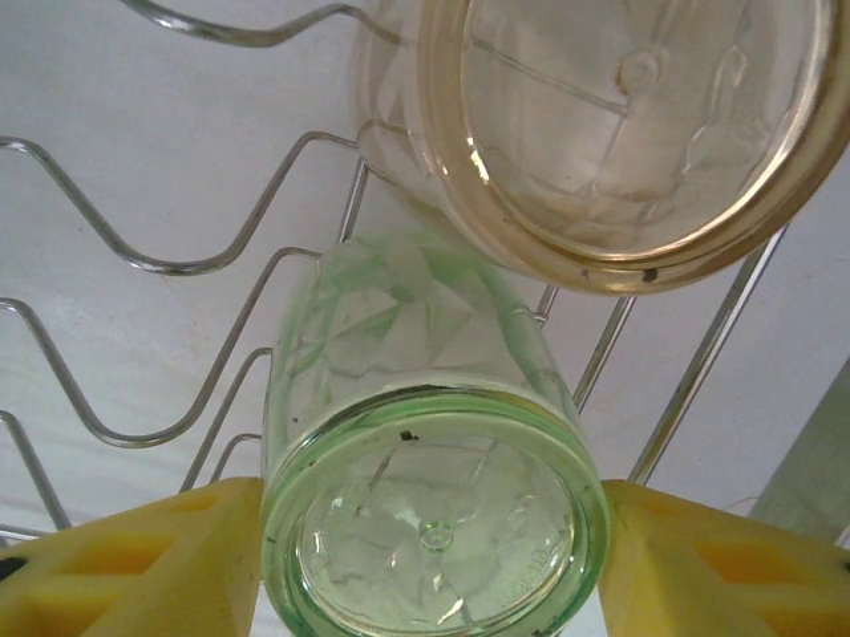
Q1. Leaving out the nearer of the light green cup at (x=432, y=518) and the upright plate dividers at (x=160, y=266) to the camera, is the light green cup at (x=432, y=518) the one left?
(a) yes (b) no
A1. b

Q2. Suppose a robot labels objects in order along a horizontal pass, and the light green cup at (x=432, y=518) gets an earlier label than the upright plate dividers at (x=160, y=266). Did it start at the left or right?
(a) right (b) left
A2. a

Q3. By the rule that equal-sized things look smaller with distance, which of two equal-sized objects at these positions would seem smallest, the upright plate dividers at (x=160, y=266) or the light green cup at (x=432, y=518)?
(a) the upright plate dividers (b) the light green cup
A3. a

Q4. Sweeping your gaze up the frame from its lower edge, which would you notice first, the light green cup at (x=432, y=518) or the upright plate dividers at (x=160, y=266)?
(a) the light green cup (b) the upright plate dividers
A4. a

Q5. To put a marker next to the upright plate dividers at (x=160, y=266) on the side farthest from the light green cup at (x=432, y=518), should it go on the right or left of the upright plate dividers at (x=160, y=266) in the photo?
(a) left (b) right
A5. a

